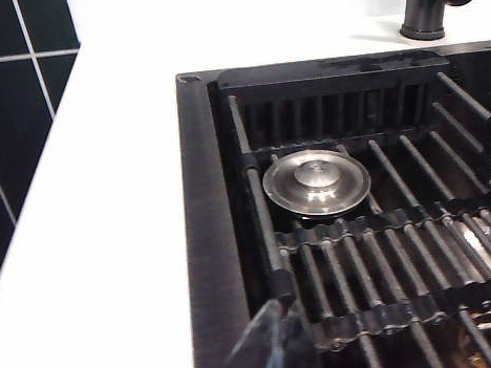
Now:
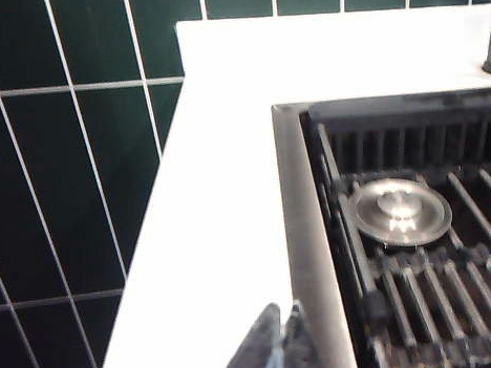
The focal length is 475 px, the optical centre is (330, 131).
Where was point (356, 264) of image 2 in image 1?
[264, 242]
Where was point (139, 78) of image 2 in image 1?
[26, 51]
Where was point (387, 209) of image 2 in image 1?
[305, 180]
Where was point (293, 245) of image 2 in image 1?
[193, 227]
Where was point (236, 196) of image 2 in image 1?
[132, 177]
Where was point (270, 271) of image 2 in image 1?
[165, 257]
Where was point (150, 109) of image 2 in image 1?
[43, 85]
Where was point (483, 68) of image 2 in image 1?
[400, 32]
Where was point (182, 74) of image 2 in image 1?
[76, 46]
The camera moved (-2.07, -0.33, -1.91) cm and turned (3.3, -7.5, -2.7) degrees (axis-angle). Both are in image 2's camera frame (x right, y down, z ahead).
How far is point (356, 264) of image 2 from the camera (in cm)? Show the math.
Same point in image 1: (264, 242)
Lens distortion: small
Without the rotation = (264, 242) rotated by (-3.3, 7.5, 2.7) degrees = (320, 268)
Disparity in x = 320 - 356 = -36 px
Pixels from centre = 320 - 330 = -10 px
Depth = (focal length * move right - pixels from centre * move ahead) / disparity = (475 * (-2.07) - (-10) * (-1.91)) / (-36) = (-983.25 - 19.1) / (-36) = -1002.35 / (-36) = 27.8 cm
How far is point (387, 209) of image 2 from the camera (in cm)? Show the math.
Same point in image 1: (305, 180)
Lens distortion: small
Without the rotation = (305, 180) rotated by (-3.3, 7.5, 2.7) degrees = (364, 208)
Disparity in x = 364 - 387 = -23 px
Pixels from centre = 364 - 330 = 34 px
Depth = (focal length * move right - pixels from centre * move ahead) / disparity = (475 * (-2.07) - 34 * (-1.91)) / (-23) = (-983.25 - (-64.94)) / (-23) = -918.31 / (-23) = 39.9 cm
